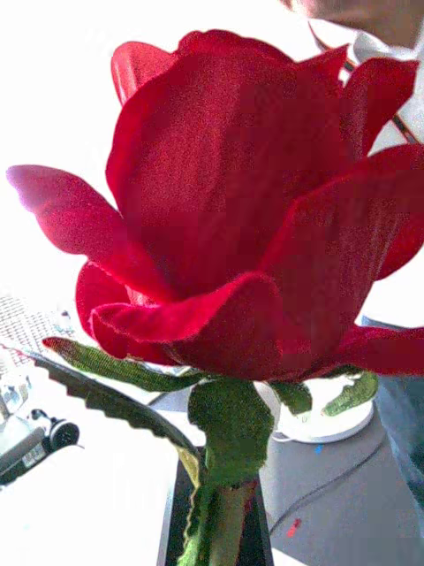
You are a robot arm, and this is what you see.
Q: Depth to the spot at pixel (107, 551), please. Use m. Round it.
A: 0.61 m
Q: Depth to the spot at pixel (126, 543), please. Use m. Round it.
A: 0.61 m
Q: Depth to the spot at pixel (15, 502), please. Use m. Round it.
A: 0.82 m
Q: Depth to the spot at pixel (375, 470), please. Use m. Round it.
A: 1.50 m
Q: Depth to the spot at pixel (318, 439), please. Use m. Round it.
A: 1.76 m
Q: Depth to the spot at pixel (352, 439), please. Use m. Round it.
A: 1.71 m
